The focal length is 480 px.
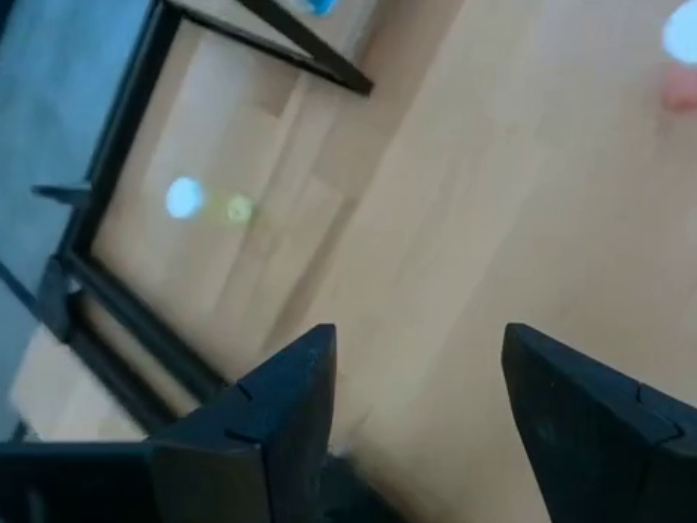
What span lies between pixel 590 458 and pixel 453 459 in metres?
0.232

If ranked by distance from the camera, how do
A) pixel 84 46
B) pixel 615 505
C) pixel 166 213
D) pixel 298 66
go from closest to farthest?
pixel 615 505
pixel 298 66
pixel 166 213
pixel 84 46

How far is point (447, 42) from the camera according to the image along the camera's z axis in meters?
0.300

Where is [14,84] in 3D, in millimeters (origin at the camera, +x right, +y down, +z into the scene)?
(-1355, -719, 2012)

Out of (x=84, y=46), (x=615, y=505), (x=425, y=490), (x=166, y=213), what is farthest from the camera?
(x=84, y=46)

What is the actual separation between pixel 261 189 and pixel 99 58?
1.739 m

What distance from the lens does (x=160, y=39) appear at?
427 millimetres

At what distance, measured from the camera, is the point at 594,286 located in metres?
0.248

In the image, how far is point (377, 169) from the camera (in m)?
0.318

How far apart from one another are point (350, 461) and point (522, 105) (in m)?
0.243

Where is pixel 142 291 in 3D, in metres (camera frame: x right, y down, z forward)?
(-0.177, 0.026, 0.424)

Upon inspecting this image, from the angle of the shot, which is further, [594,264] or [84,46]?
[84,46]

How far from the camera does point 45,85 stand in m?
1.900

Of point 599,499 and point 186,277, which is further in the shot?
point 186,277

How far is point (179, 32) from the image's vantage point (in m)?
0.429

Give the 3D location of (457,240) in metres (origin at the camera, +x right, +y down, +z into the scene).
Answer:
(0.066, -0.012, 0.287)

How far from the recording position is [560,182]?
0.853 ft

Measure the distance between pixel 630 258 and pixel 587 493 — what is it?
209 millimetres

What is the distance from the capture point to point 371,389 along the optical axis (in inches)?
12.13

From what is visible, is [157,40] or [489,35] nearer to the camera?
[489,35]

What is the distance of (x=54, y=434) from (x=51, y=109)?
1815 millimetres

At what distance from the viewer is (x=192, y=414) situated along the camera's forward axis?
0.067 metres

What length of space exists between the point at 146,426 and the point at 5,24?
241.4 cm
